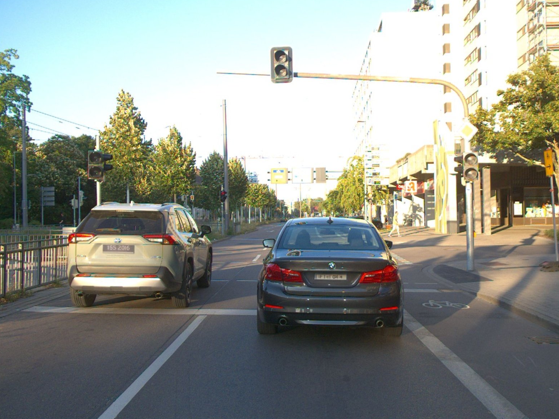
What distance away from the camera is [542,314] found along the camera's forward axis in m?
8.35

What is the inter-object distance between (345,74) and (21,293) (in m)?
10.1

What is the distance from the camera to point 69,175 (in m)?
77.2

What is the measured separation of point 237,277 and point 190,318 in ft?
17.8

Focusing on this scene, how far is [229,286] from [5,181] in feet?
183

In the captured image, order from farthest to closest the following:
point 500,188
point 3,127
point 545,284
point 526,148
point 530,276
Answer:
point 3,127 > point 500,188 > point 526,148 > point 530,276 > point 545,284

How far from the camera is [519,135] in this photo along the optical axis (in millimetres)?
31106

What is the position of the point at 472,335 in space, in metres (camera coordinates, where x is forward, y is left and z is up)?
(7.31, -2.45, -1.53)

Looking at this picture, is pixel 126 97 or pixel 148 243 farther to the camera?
pixel 126 97

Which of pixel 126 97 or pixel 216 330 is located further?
pixel 126 97

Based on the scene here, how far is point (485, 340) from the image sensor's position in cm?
717

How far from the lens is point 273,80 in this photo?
16407mm

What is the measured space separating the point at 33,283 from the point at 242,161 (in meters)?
50.5

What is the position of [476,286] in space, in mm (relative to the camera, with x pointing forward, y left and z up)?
(12177, -4173, -1555)

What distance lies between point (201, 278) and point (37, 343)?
200 inches

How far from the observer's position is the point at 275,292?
656 centimetres

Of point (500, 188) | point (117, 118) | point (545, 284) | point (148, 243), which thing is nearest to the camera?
point (148, 243)

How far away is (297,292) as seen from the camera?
652 centimetres

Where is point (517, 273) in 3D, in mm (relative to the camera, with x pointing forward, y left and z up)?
(13880, -5773, -1474)

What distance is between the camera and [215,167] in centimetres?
5115

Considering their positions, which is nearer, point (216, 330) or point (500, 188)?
point (216, 330)

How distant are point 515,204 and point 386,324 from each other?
44305 mm

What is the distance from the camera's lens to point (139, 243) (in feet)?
28.4
